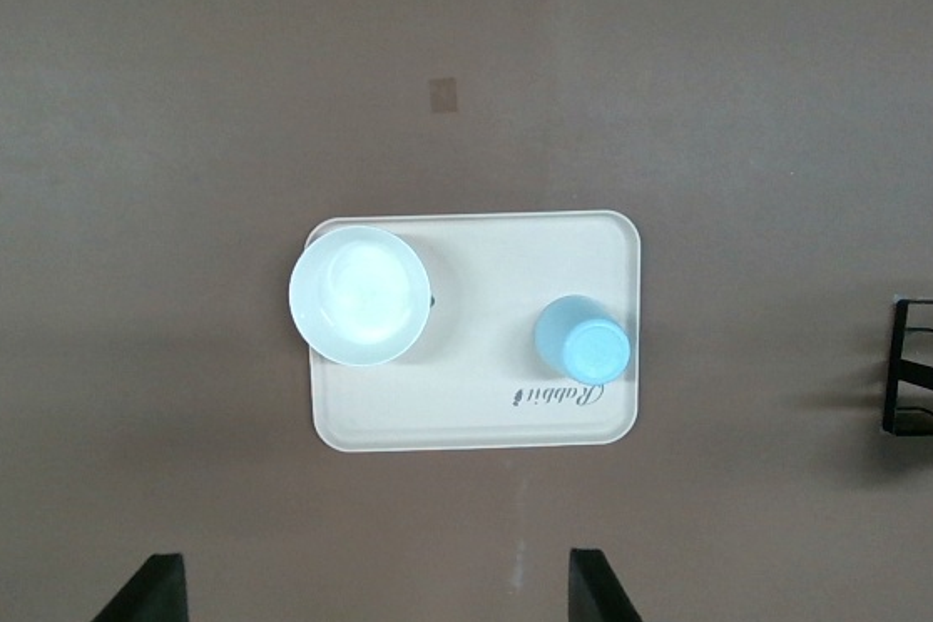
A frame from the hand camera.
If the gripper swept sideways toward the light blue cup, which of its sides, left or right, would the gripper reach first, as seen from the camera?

left

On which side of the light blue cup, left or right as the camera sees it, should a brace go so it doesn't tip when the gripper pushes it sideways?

right

